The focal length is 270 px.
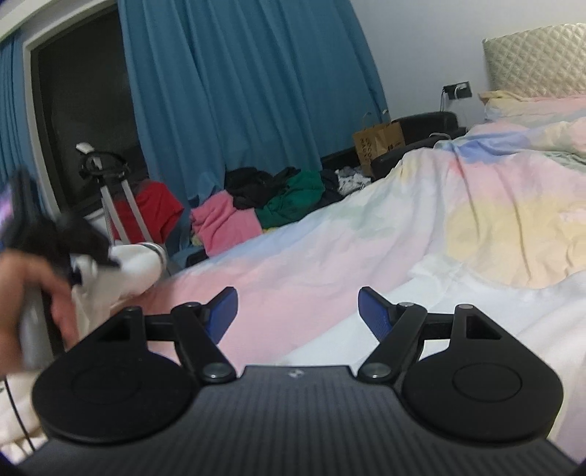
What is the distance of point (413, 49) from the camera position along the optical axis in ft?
4.70

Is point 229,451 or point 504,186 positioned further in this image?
point 504,186

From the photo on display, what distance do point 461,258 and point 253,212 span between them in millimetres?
1129

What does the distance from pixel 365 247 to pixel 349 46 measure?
1.98m

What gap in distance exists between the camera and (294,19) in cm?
152.0

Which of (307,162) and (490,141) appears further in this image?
(307,162)

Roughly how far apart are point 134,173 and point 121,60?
848 millimetres

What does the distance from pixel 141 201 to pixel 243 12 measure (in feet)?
4.64

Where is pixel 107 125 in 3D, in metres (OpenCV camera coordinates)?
(-1.308, -0.740, 1.425)

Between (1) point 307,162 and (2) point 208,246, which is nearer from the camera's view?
(2) point 208,246

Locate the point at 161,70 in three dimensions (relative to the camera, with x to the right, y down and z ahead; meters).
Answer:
(-0.852, -1.012, 1.320)

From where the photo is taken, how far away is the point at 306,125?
1759 millimetres

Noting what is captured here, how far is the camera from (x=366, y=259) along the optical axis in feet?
1.35

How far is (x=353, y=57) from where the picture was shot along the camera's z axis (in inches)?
70.00

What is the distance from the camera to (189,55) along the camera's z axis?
136.3cm

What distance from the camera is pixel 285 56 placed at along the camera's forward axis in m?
1.57

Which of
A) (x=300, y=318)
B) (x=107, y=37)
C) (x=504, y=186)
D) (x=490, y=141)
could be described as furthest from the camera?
(x=107, y=37)

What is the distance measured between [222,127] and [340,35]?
3.828ft

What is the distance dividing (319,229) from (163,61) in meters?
1.59

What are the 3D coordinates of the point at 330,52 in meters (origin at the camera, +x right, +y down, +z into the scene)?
(0.234, -1.340, 1.699)

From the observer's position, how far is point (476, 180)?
0.52 m

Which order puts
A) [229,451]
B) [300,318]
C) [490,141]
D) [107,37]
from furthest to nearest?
[107,37] → [490,141] → [300,318] → [229,451]

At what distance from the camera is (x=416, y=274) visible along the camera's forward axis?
0.34 m
